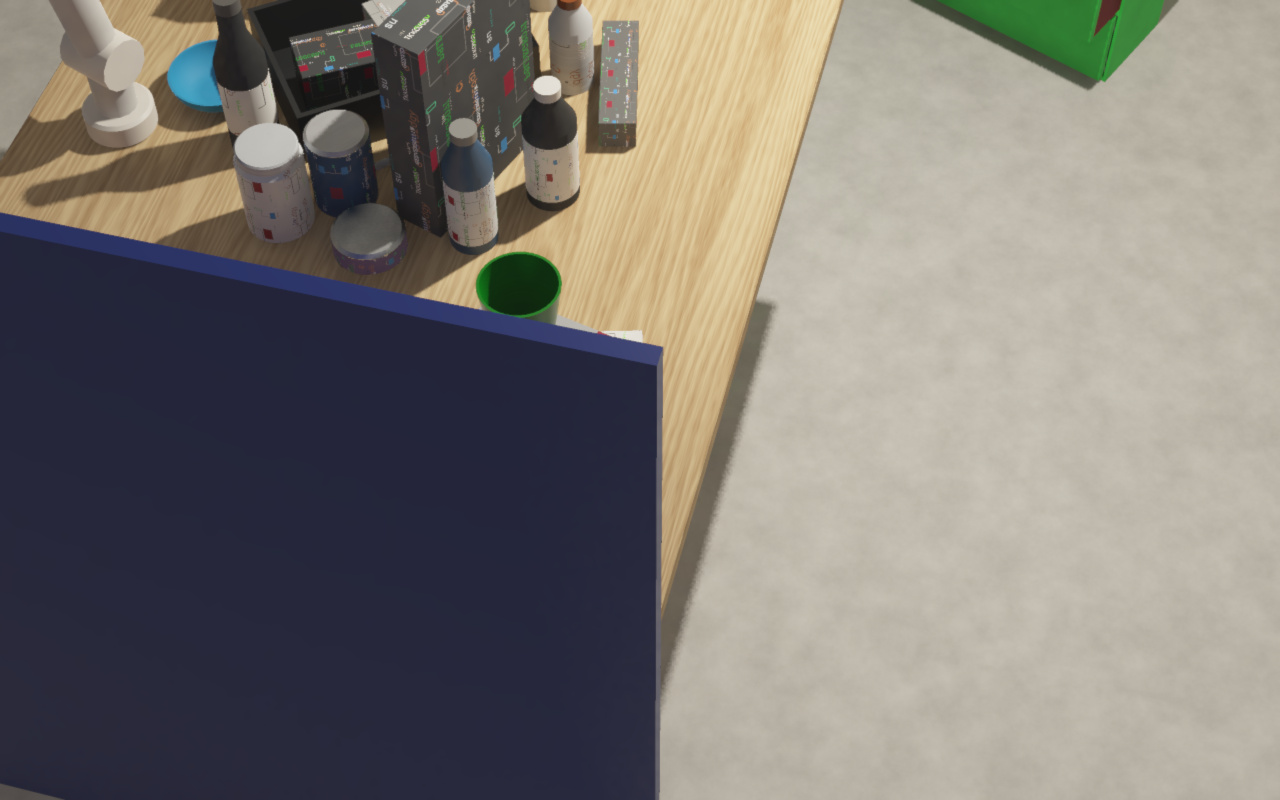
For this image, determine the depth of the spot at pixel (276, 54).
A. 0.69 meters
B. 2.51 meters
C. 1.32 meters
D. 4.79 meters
B.
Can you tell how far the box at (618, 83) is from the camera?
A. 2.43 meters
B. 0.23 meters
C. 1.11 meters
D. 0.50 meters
A.
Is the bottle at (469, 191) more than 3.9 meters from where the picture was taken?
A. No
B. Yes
A.
